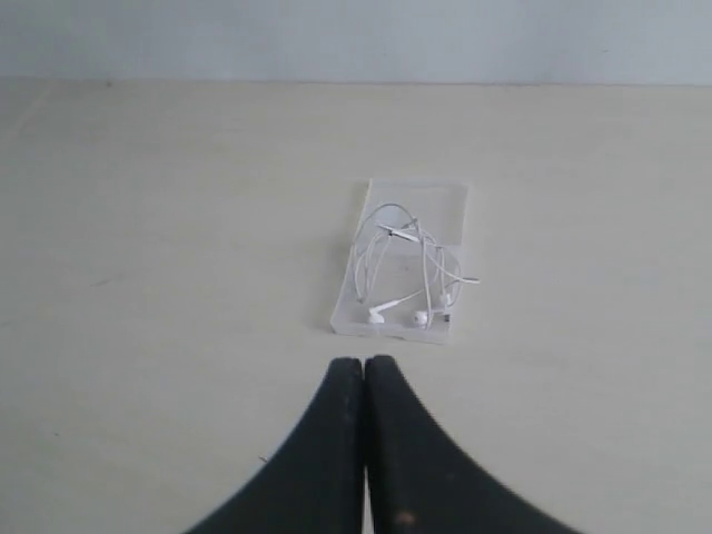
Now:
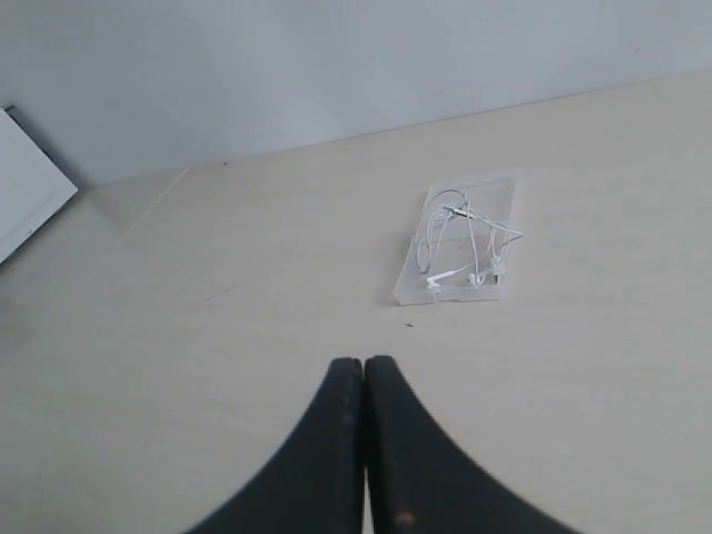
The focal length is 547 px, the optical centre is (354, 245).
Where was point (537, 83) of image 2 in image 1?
[495, 70]
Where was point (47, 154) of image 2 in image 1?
out of view
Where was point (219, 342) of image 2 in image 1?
[113, 347]
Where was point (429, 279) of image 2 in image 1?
[372, 310]
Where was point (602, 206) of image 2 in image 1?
[557, 245]
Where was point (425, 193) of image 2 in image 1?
[363, 185]
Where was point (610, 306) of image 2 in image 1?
[563, 376]
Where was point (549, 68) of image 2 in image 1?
[511, 56]
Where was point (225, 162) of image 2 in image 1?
[111, 85]
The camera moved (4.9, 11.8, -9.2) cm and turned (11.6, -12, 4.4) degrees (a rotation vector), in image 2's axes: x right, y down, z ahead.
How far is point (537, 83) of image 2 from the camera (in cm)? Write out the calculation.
In image 1: (495, 70)
Lens distortion: small
Corrected for the turn = (495, 70) rotated by (-11.6, 12, -4.4) degrees = (606, 163)
Shift in y = 163 - 83 = 80 px
Pixels from centre = 163 - 245 = -82 px
Depth = (focal length * move down - pixels from centre * move ahead) / shift = (547 * 11.8 - (-82) * (-9.2)) / 80 = (6454.6 - 754.4) / 80 = 5700.2 / 80 = 71.3 cm
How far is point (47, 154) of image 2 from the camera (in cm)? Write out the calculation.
In image 1: out of view, so can't triangulate
Depth ~ 134.9 cm
